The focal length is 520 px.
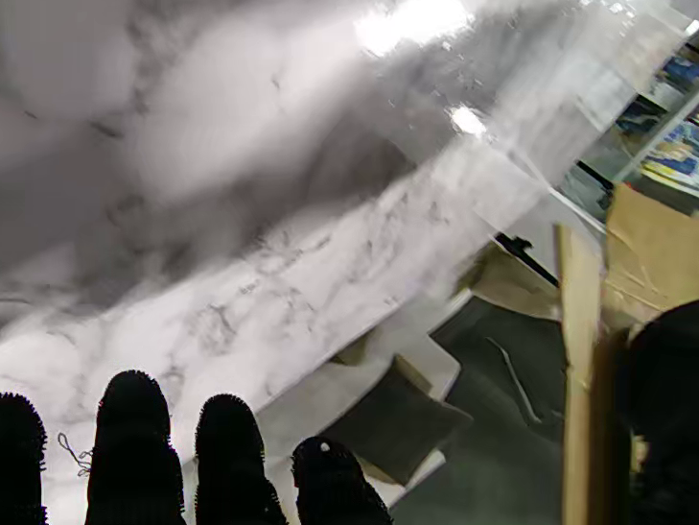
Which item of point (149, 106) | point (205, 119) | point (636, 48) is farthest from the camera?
point (636, 48)

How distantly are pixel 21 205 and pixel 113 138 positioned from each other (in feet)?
0.091

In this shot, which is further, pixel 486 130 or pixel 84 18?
pixel 486 130

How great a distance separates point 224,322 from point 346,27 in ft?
0.542

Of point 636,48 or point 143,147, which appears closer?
point 143,147

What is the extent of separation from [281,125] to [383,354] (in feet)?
2.870

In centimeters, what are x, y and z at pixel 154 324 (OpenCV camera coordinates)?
(-8.4, 2.7, 21.5)

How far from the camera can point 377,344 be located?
103.0cm

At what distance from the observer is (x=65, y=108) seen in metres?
0.106

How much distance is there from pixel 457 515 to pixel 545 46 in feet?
2.304

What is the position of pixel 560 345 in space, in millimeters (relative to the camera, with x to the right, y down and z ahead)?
(425, 172, 1183)

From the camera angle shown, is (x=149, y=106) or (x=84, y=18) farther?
(x=149, y=106)

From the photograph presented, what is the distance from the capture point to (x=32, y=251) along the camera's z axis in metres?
0.128

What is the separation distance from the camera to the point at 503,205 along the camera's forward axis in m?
0.677

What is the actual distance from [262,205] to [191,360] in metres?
0.116

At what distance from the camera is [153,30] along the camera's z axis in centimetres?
11.0

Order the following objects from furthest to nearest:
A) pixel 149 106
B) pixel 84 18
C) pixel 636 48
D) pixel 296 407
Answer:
pixel 296 407 → pixel 636 48 → pixel 149 106 → pixel 84 18

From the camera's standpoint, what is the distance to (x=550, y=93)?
426 mm

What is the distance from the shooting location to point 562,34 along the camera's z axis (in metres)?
0.337

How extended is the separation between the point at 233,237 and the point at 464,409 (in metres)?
0.854

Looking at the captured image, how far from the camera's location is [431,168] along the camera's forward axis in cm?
34.4

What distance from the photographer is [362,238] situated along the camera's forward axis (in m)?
0.346

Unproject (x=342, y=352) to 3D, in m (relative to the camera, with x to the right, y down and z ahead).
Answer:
(-0.017, 0.167, 0.981)
